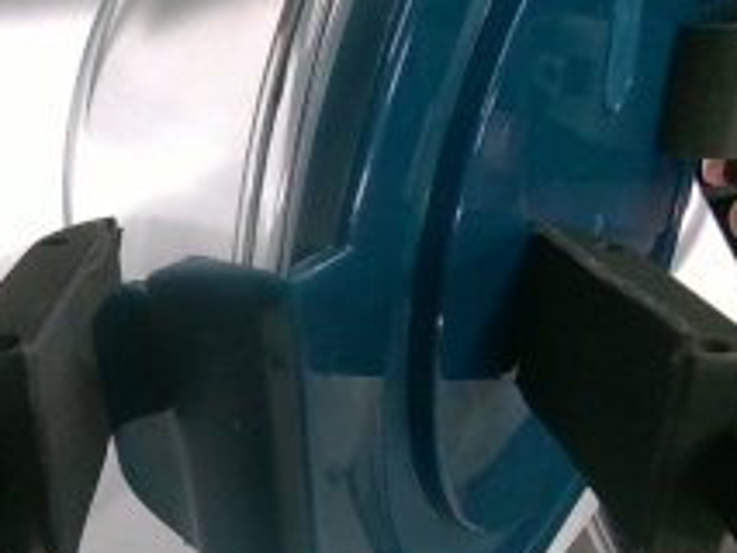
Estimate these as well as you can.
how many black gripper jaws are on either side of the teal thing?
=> Two
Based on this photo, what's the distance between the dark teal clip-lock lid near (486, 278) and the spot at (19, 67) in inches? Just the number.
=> 6.5
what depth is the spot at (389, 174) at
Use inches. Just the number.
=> 3.4
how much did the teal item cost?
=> Can't tell the price from the photo.
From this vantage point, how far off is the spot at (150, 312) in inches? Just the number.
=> 3.5
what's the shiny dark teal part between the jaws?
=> A clip-lock container lid
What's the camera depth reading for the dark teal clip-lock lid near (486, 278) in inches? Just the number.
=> 4.1
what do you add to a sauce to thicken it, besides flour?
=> Cornstarch
